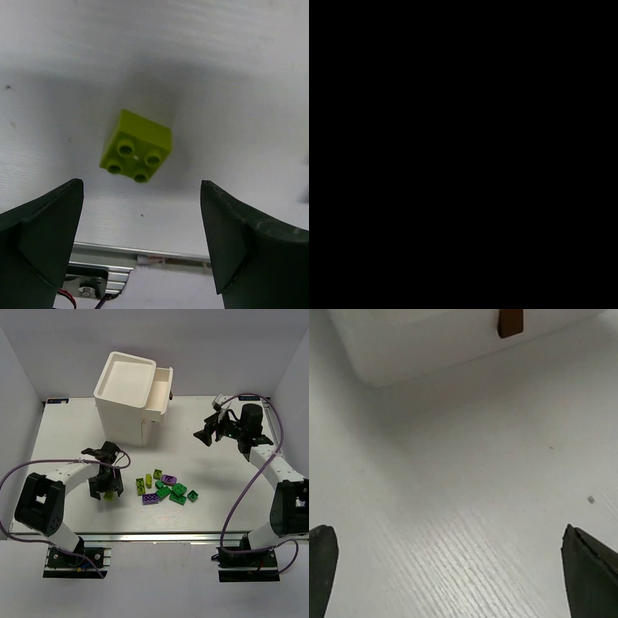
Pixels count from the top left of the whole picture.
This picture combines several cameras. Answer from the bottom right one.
Q: Depth estimate for the surface at 473,382, please.
A: 0.422 metres
Q: So how far away from us is the surface at 500,366 in this picture?
A: 0.431 metres
Q: How much distance separates the camera from the surface at 402,347?
A: 0.381 metres
